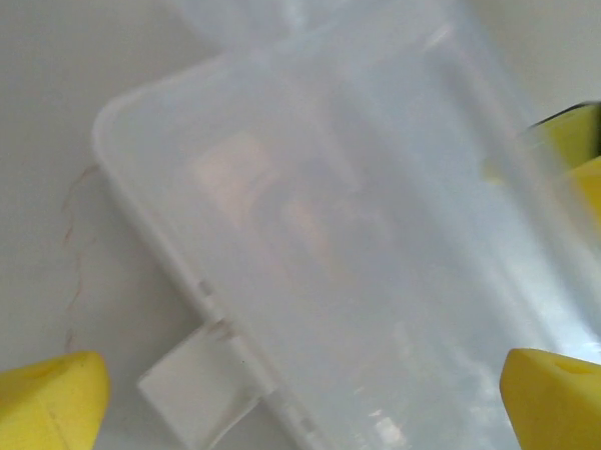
Input: How far from the camera would you say the point at x=319, y=298 is? Use cm.
Output: The camera is 27.6 cm from the point at x=319, y=298.
Input: Tell me if the case seen at x=357, y=235 is beyond 57 cm from the camera. Answer yes or no.
Output: no
Input: The point at x=445, y=92 is how far from the camera? Use cm.
Output: Somewhere near 39.9 cm.
Input: The point at x=122, y=79 vs the point at x=526, y=168, which is nearer the lens?
Output: Looks like the point at x=122, y=79.
Input: What's the depth of the point at x=166, y=168 in this frame? Use cm.
Output: 24.6 cm or so.
Input: Determine the distance from the case seen at x=357, y=235 to the point at x=526, y=168. Use cm.
Output: My estimate is 25.7 cm.
